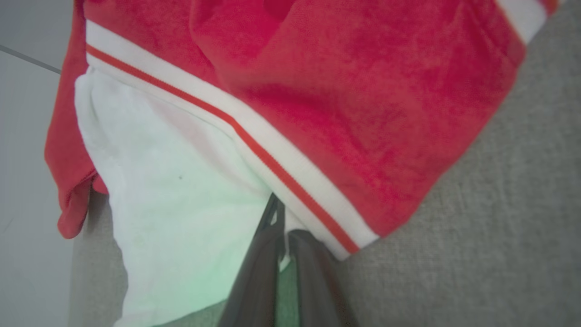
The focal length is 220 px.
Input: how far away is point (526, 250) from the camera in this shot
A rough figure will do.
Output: 5 cm
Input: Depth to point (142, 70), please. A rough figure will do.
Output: 11 cm
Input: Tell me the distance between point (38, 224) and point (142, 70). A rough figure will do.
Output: 39 cm
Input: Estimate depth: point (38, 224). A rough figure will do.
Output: 31 cm
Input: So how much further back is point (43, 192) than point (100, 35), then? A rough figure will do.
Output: 21 cm
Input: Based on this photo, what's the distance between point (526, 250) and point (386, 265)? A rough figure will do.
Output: 3 cm
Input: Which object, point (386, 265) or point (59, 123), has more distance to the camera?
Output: point (59, 123)
